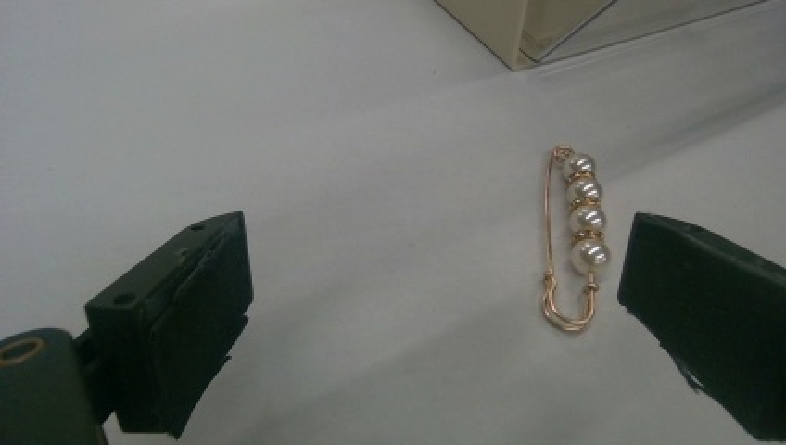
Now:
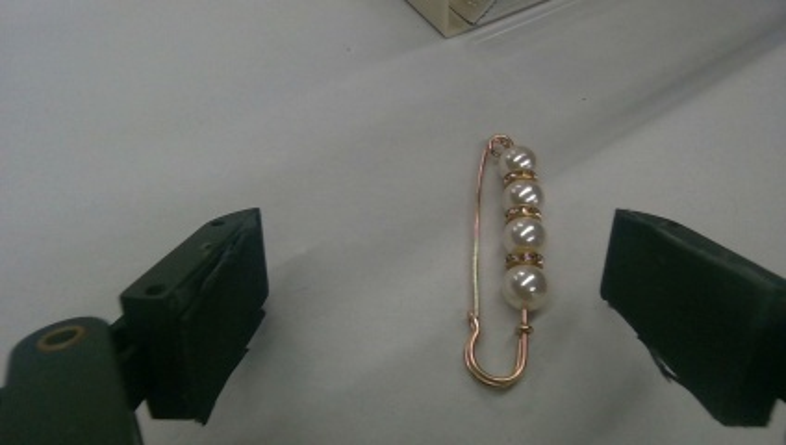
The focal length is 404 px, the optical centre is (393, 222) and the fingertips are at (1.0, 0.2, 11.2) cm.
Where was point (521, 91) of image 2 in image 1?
[577, 116]
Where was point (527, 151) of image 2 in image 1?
[588, 157]
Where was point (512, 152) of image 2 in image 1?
[575, 158]
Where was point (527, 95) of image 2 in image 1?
[582, 119]
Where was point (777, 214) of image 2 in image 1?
out of view
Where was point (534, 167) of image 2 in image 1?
[594, 170]
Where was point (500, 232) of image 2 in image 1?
[566, 218]
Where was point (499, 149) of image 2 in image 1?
[562, 157]
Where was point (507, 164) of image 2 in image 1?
[571, 167]
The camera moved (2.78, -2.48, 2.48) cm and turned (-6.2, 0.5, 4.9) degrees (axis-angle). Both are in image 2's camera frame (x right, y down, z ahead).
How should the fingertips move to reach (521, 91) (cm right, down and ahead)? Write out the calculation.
In image 1: (577, 116)
Lens distortion: small
Corrected for the turn = (577, 116) rotated by (6.2, -0.5, -4.9) degrees = (568, 52)
Shift in x = 568 - 521 = 47 px
Pixels from centre = 568 - 393 = 175 px
Depth = (focal length × move right - pixels from centre × move ahead) / shift = (404 × 2.78 - 175 × 2.48) / 47 = (1123.12 - 434) / 47 = 689.12 / 47 = 14.7 cm
Right of the camera = (x - centre x) × depth / focal length = (521 - 393) × 14.7 / 404 = 4.7 cm
Down from the camera = (y - centre y) × depth / focal length = (91 - 222) × 14.7 / 404 = -4.8 cm
From the fingertips = (right, down, depth) - fingertips = (4.7, -4.8, 14.7) - (1.0, 0.2, 11.2) = (3.7, -5.0, 3.5) cm
Between the fingers? no
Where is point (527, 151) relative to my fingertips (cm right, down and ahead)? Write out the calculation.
In image 1: (588, 157)
Lens distortion: small
Corrected for the turn = (588, 157) rotated by (6.2, -0.5, -4.9) degrees = (580, 95)
Shift in y = 95 - 151 = -56 px
Pixels from centre = 95 - 222 = -127 px
Depth = (focal length × move down - pixels from centre × move ahead) / shift = (404 × (-2.48) - (-127) × 2.48) / (-56) = (-1001.92 - (-314.96)) / (-56) = -686.96 / (-56) = 12.3 cm
Right of the camera = (x - centre x) × depth / focal length = (527 - 393) × 12.3 / 404 = 4.1 cm
Down from the camera = (y - centre y) × depth / focal length = (151 - 222) × 12.3 / 404 = -2.2 cm
From the fingertips = (right, down, depth) - fingertips = (4.1, -2.2, 12.3) - (1.0, 0.2, 11.2) = (3.1, -2.4, 1.1) cm
Between the fingers? no
